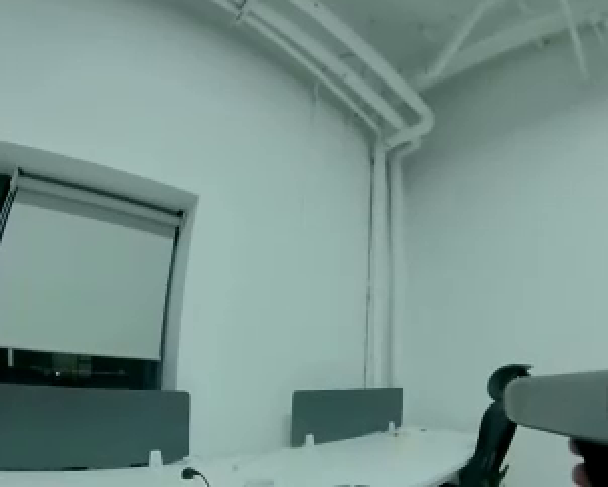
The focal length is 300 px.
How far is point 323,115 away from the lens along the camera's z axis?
201.9 cm

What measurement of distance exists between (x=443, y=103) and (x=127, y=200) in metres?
2.327

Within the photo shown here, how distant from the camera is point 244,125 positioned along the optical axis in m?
1.578

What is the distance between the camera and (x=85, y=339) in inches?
40.20

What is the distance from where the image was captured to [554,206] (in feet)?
4.790

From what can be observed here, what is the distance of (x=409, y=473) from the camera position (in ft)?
2.497

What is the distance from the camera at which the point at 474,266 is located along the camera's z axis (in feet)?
5.635

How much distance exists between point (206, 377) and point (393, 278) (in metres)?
1.346

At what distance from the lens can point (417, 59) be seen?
2.385m

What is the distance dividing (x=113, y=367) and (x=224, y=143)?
1.065 m

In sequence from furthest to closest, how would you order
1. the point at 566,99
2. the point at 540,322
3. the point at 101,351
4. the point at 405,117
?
the point at 405,117 > the point at 566,99 > the point at 540,322 > the point at 101,351

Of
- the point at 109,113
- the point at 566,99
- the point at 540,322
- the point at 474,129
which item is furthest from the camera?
the point at 474,129

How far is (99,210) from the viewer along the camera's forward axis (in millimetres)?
1206

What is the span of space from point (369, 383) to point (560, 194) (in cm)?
159.9

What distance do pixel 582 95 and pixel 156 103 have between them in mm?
2385

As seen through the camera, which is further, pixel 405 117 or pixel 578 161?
pixel 405 117

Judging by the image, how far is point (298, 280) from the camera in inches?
59.71

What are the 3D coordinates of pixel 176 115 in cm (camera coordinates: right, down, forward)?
(-55.5, -57.3, 134.7)

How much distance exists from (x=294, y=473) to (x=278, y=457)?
0.193m

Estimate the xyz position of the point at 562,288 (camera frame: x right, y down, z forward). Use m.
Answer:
(1.367, 0.155, 1.281)

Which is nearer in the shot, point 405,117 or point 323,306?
point 323,306

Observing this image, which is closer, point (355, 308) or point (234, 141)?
point (234, 141)

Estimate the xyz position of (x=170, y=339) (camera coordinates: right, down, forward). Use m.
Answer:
(-0.542, 0.352, 1.144)
